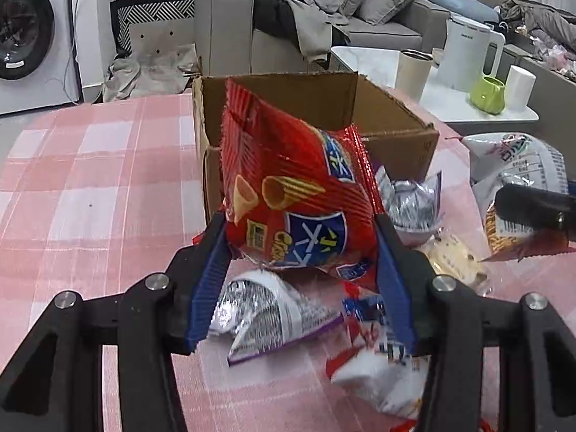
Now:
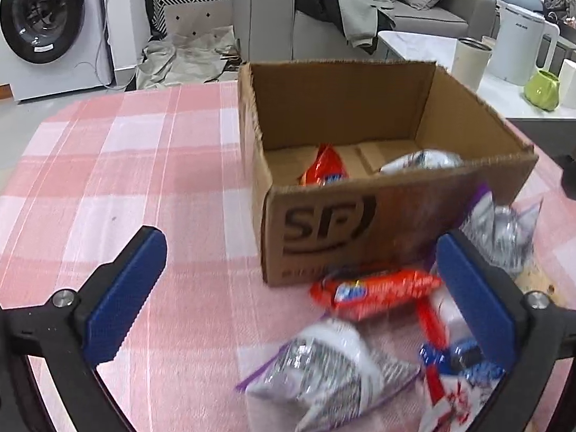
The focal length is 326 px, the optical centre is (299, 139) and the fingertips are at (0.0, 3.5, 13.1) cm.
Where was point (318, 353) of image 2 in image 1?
[248, 292]
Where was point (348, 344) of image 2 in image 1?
[269, 281]
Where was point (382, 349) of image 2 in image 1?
[306, 299]
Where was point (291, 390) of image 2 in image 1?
[227, 321]
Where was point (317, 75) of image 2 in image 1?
[257, 85]
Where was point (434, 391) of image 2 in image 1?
[354, 333]
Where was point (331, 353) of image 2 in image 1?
[256, 290]
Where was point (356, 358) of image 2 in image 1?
[275, 291]
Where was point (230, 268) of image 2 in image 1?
[186, 239]
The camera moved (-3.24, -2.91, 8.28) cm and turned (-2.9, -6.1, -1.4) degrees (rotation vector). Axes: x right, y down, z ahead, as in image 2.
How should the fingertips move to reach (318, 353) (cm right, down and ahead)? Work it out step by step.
In image 1: (248, 292)
Lens distortion: too large to triangulate
Estimated depth ≈ 19.5 cm
Right of the camera ≈ 1.3 cm
Down from the camera ≈ 15.2 cm
Offset = (right, down, depth) - fingertips = (1.3, 15.2, 19.5) - (0.0, 3.5, 13.1) = (1.3, 11.7, 6.4) cm
Would closing now pinch that exact spot? no
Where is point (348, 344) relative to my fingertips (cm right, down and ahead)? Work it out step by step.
In image 1: (269, 281)
Lens distortion: too large to triangulate
Estimated depth ≈ 20.2 cm
Right of the camera ≈ 3.5 cm
Down from the camera ≈ 14.9 cm
Offset = (right, down, depth) - fingertips = (3.5, 14.9, 20.2) - (0.0, 3.5, 13.1) = (3.5, 11.4, 7.1) cm
Would closing now pinch that exact spot? no
